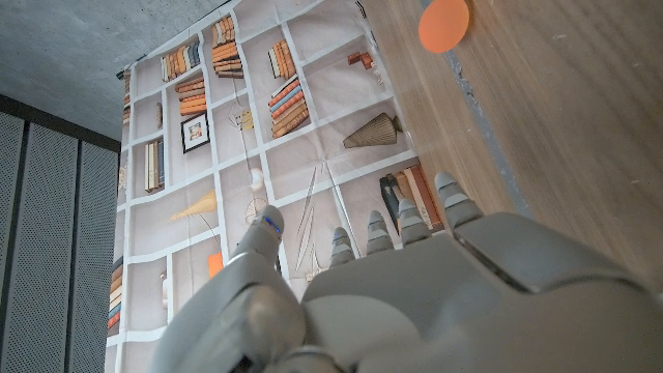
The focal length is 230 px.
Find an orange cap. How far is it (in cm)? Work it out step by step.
Pixel: (443, 24)
Opposite edges: (419, 26), (467, 26)
Span in the image = 467 - 419 = 48 px
Real span ≈ 4.2 cm
Depth = focal length × real span / span in the image = 230 × 4.2 / 48 = 20.1 cm
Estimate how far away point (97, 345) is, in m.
1.025
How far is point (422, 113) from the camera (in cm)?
39.8
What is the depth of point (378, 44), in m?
0.561
